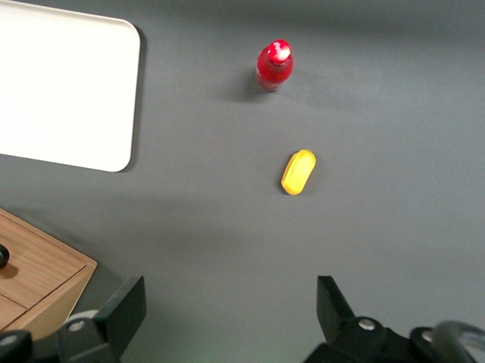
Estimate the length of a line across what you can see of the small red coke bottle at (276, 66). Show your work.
Actual size ≈ 5.0 cm
Edges: (261, 51), (287, 77)
Size in pixels = √((287 - 261)² + (77 - 51)²) = 37 px
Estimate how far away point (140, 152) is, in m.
0.539
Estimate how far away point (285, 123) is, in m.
0.524
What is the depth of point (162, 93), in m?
0.518
